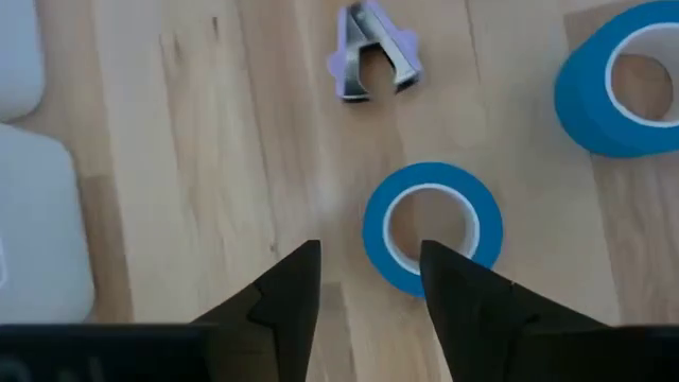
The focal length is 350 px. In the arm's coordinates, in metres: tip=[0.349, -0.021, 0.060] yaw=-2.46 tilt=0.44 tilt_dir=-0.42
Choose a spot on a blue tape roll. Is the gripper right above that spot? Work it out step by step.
Blue tape roll: pixel (434, 225)
Where the gripper would land: (386, 240)
Gap right in the picture ~ 0.023 m
Gap up in the picture ~ 0.006 m
Picture right, in the arm's axes = (cos(yaw), sin(yaw)) = (cos(-2.46), sin(-2.46)) = (-0.777, -0.630)
Picture up, in the arm's axes = (-sin(yaw), cos(yaw)) = (0.630, -0.777)
Move = gap right * picture right + gap up * picture up = 0.023 * (-0.777, -0.630) + 0.006 * (0.630, -0.777) = (-0.014, -0.019) m
Target = tip + move = (0.349, -0.021) + (-0.014, -0.019) = (0.335, -0.040) m
Length of the move = sqrt((-0.014)**2 + (-0.019)**2) = 0.024 m
Lined up (within 0.02 m)? 0.024 >= 0.02, so no
